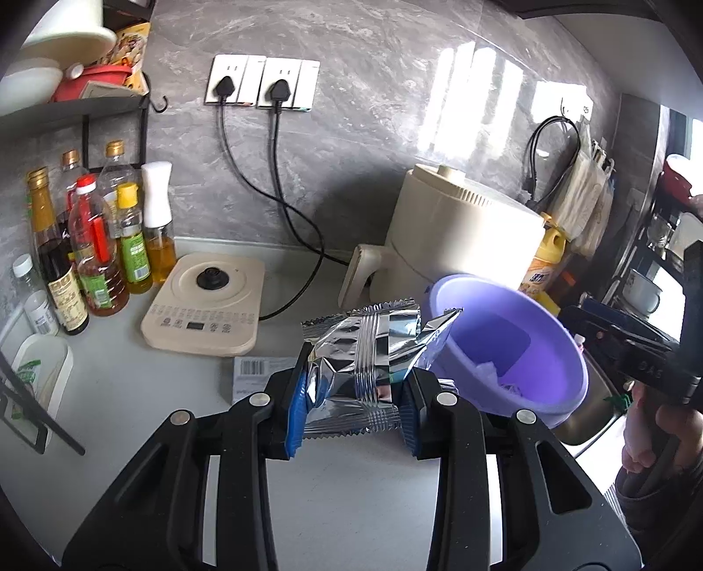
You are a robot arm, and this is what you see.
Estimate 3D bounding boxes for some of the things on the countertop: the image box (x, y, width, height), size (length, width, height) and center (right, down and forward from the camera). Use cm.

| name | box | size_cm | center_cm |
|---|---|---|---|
| beige electric kettle base | [141, 253, 124, 104] | [21.0, 16.7, 4.0] | [-21.6, 1.9, 37.0] |

